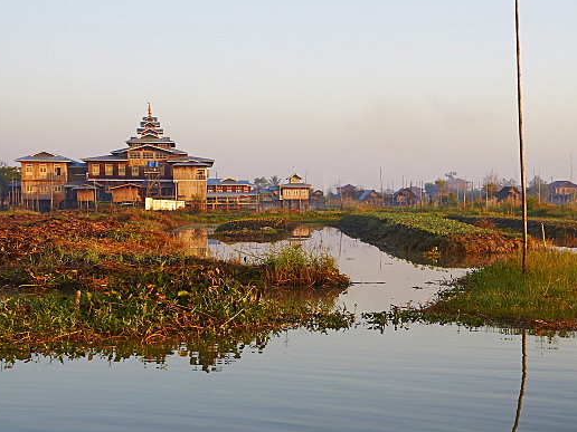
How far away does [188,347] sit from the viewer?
34.5 feet

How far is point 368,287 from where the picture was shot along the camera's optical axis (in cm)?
1726

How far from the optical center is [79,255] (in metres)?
18.8

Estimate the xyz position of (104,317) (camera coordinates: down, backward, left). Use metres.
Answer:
(1.40, -11.20, 2.49)

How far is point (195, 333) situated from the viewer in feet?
37.1

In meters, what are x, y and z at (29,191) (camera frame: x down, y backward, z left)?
(-1.80, -64.87, 19.91)

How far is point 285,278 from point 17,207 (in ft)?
177

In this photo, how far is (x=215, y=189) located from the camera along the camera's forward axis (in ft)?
228

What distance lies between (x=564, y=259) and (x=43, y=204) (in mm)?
54658

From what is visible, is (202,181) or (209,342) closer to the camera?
(209,342)

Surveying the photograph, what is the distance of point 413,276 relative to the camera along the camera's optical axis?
1990 cm

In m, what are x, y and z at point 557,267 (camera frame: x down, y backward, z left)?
(0.96, -14.76, -5.05)

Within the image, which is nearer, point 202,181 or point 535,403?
point 535,403

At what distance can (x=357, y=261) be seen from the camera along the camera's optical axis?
24.2 metres

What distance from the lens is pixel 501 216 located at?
50.2 meters

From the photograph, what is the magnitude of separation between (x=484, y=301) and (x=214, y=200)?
183ft

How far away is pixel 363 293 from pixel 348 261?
25.9ft

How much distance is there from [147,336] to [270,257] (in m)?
6.50

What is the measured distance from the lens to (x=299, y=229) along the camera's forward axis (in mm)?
46352

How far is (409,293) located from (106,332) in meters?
7.20

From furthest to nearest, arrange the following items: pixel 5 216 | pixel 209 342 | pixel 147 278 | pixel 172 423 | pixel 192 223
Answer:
pixel 192 223 > pixel 5 216 > pixel 147 278 > pixel 209 342 > pixel 172 423

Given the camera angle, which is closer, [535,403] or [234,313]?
[535,403]

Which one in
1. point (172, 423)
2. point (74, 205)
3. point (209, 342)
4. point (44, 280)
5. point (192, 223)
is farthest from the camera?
point (74, 205)
